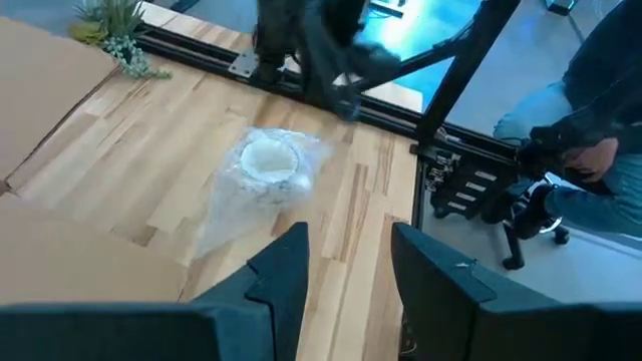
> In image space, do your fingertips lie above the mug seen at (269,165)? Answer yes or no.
No.
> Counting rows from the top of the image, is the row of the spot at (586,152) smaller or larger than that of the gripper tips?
Smaller.
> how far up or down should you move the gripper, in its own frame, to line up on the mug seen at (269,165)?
Down 0.085 meters.
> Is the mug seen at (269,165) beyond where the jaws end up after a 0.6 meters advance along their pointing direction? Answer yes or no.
No.
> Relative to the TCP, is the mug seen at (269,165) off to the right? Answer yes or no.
No.
